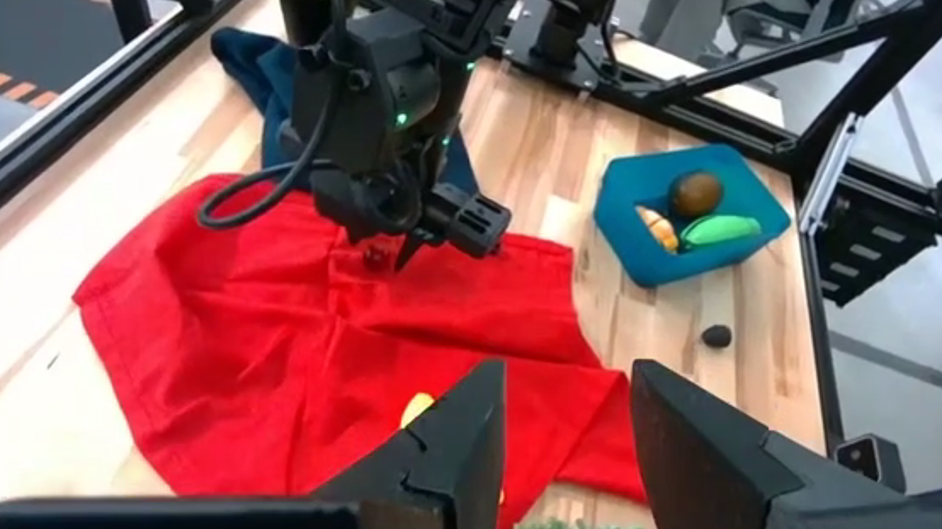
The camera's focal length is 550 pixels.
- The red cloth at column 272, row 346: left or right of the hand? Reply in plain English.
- Measured against the claw, the red cloth at column 272, row 346 lies left.
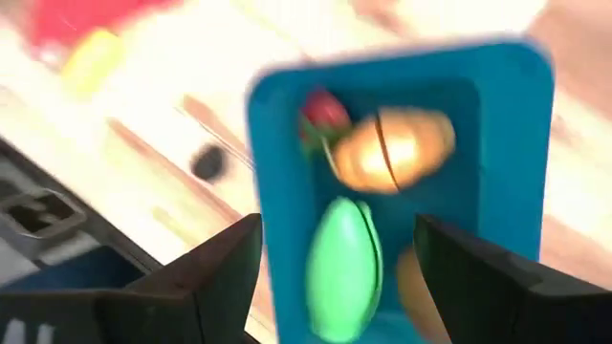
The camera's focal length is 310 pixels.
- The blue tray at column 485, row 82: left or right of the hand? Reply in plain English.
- Measured against the claw, the blue tray at column 485, row 82 lies right.
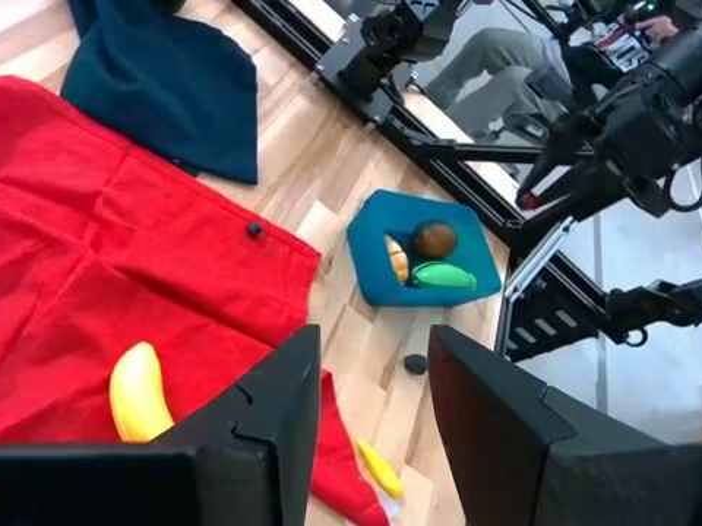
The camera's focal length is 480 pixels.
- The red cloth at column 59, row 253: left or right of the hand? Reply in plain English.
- Measured against the claw, the red cloth at column 59, row 253 lies left.
